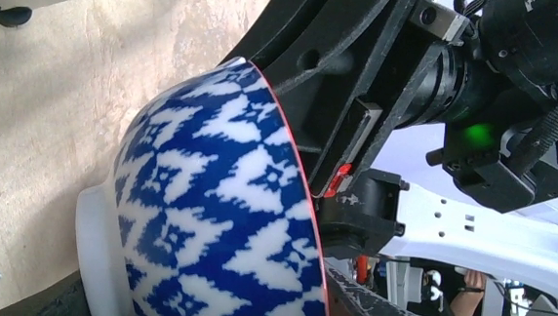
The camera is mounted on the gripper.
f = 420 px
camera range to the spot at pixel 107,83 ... 0.28m
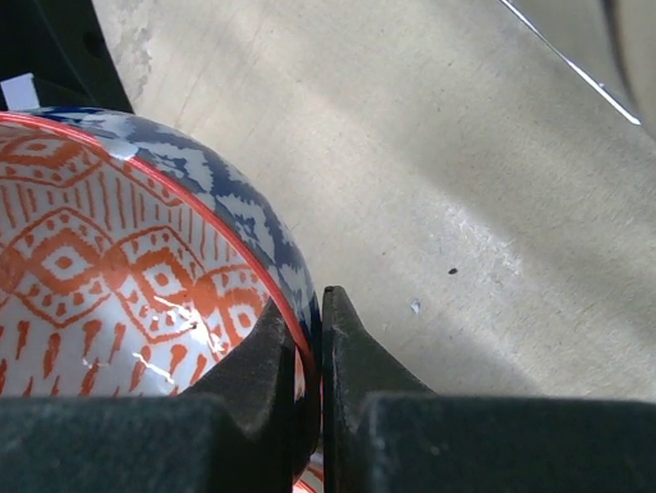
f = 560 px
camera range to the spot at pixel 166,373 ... 0.17m
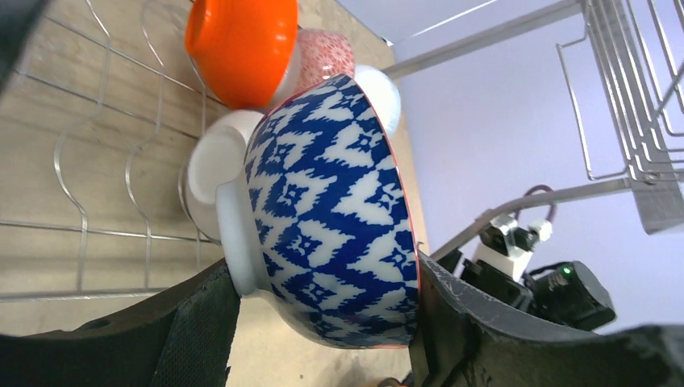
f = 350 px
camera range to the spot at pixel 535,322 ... 0.08m
